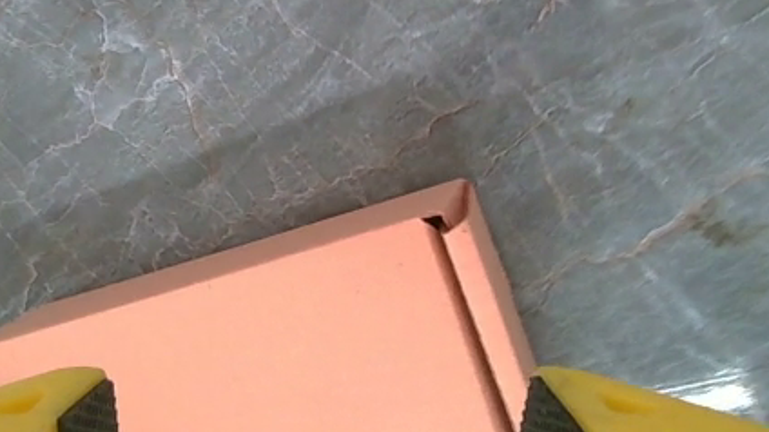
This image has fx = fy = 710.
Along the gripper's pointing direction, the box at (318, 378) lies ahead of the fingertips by 0.057 m.
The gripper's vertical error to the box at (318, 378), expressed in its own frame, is 0.054 m down.
